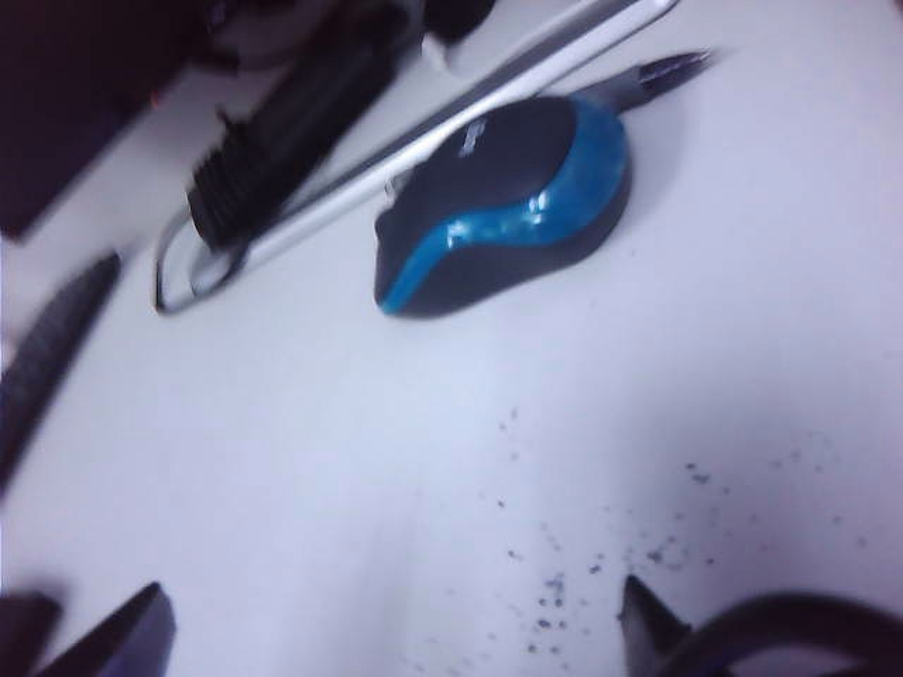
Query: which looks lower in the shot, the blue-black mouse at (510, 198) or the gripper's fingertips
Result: The gripper's fingertips.
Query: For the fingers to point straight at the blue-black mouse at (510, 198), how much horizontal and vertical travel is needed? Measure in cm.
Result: Right: 2.1 centimetres; up: 2.1 centimetres.
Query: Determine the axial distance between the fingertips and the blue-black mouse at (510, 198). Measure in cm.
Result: 11.2 centimetres.
